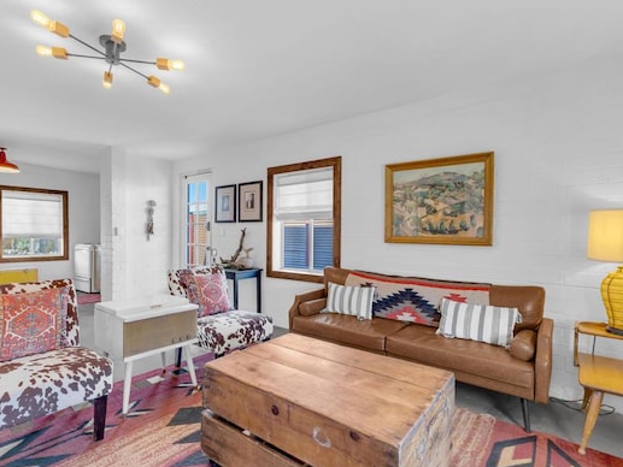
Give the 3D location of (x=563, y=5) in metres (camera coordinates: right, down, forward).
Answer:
(1.36, -1.24, 2.01)

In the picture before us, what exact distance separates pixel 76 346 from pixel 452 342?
2.55 meters

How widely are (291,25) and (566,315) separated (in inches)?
110

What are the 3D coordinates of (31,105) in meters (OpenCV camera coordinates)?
(-2.71, -1.24, 3.32)

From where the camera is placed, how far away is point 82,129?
412 centimetres

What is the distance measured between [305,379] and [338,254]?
2.30 meters

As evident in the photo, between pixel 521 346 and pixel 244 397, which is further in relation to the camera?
pixel 521 346

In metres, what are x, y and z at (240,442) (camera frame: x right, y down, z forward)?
(-0.34, 0.98, 1.62)

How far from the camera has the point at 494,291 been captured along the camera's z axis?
2.82m

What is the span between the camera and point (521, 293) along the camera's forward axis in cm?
272

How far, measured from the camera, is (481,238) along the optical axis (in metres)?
3.04

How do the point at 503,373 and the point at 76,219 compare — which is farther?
the point at 76,219

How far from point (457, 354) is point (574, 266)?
113 cm

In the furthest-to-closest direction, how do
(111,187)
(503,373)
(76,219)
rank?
(76,219), (111,187), (503,373)

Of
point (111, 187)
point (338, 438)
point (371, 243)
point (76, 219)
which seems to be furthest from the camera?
point (76, 219)

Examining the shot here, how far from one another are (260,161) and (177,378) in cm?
284

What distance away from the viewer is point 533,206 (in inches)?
112

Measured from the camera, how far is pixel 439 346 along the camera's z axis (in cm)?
253

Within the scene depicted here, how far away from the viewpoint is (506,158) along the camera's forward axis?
9.71 feet

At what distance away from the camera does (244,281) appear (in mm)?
4779

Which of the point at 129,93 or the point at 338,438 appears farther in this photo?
the point at 129,93

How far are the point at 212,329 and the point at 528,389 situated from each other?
2.18 m

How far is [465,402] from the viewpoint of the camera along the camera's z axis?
8.42 ft
